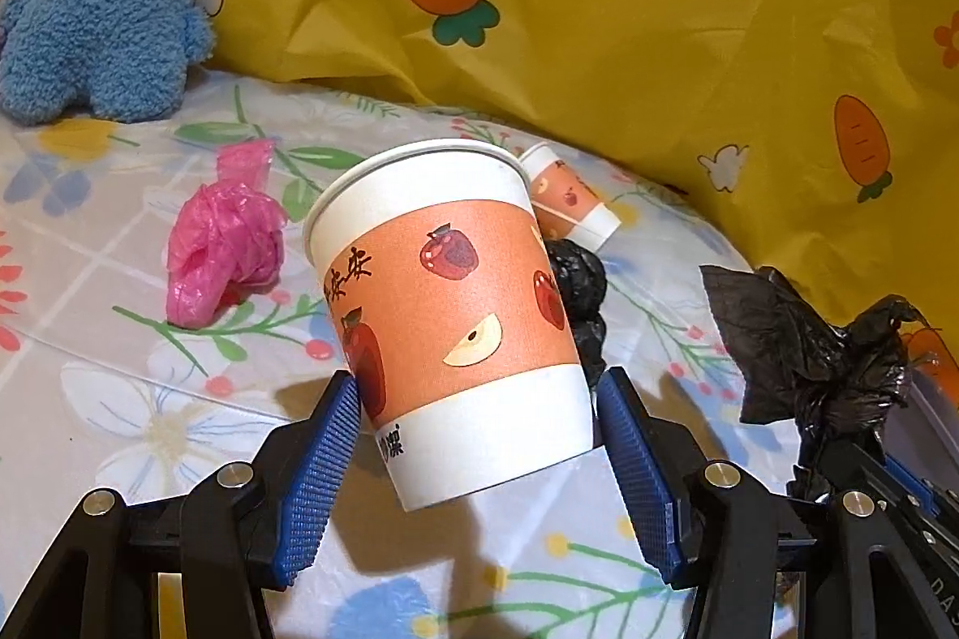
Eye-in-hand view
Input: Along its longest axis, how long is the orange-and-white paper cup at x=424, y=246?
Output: 7.6 centimeters
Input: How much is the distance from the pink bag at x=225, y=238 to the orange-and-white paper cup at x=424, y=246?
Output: 13.6 centimeters
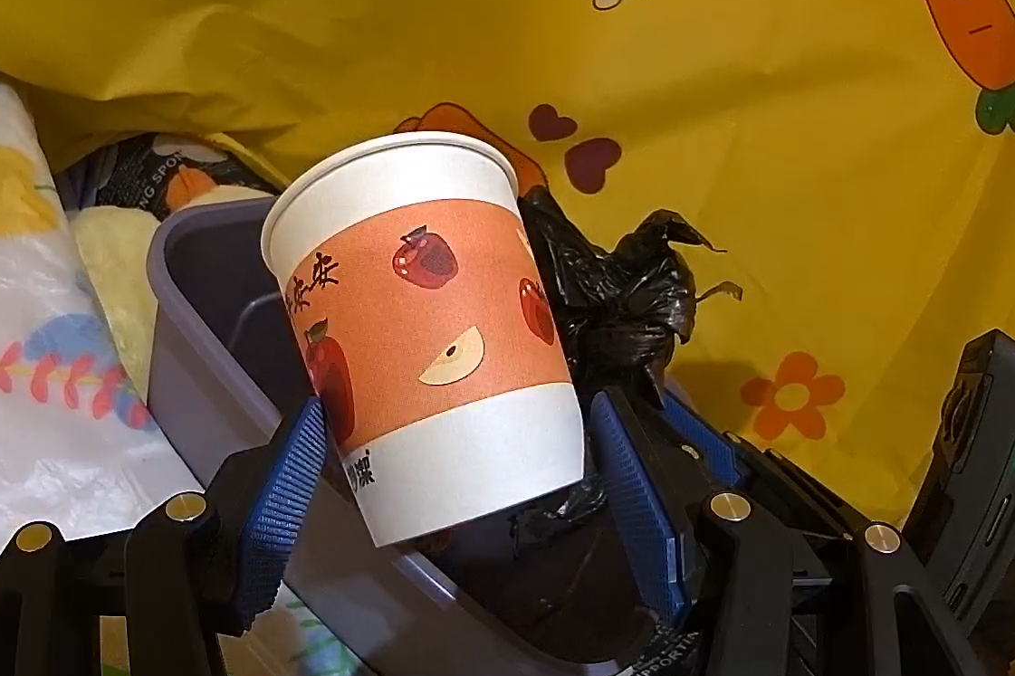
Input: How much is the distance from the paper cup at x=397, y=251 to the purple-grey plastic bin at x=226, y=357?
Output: 8.3 centimeters
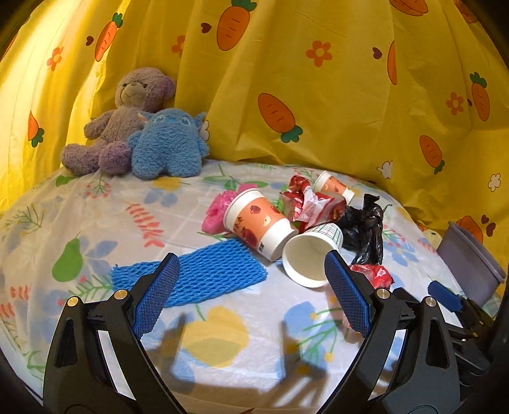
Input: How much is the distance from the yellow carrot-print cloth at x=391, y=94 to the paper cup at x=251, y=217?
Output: 45.5 centimeters
